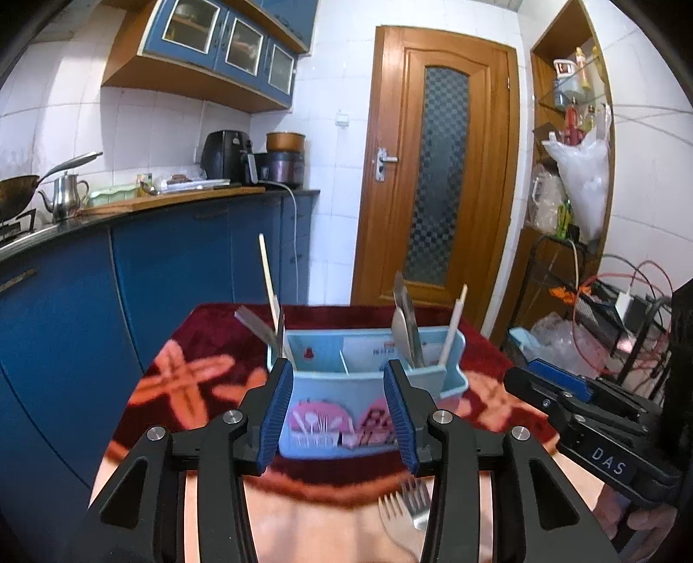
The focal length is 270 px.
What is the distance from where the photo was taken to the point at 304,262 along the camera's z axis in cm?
160.8

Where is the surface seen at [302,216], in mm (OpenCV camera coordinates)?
(-216, -444, 1437)

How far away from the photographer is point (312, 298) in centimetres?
179.7

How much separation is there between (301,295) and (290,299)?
0.521 feet

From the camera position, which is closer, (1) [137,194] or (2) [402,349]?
(2) [402,349]

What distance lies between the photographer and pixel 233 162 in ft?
3.32

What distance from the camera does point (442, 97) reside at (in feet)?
3.51

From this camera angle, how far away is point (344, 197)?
149.0 cm

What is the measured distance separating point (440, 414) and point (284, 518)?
0.19 meters

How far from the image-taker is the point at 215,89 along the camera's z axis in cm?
87.2

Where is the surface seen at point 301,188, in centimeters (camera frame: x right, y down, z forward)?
(-23.2, -64.1, 148.9)

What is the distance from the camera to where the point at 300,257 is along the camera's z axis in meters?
1.54

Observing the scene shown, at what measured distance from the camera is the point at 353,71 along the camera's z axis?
1160 mm

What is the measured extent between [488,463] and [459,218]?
1480 millimetres

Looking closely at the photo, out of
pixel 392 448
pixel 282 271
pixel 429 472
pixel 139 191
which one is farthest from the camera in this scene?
pixel 282 271

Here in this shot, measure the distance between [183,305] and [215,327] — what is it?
407mm

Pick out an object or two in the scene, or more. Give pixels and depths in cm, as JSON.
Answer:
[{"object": "wooden door", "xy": [438, 173], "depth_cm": 125.5}, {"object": "blue kitchen counter", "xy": [173, 243], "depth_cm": 63.3}, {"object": "light blue utensil holder", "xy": [338, 390], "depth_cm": 19.5}, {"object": "chopstick", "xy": [453, 329], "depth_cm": 26.3}, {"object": "red patterned cloth", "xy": [182, 373], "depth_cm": 30.7}]

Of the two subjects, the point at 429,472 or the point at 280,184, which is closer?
the point at 429,472
